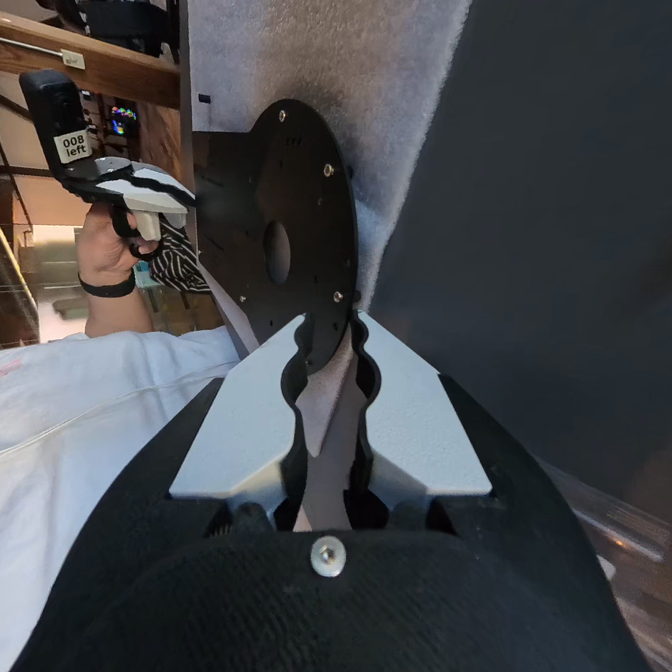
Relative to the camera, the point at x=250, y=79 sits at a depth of 20 centimeters.
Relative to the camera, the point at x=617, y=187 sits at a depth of 7 centimeters.
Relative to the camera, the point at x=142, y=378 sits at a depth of 32 centimeters.
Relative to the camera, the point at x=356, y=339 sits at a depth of 12 centimeters.
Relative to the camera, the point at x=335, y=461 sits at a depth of 21 centimeters.
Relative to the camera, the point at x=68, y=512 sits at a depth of 23 centimeters.
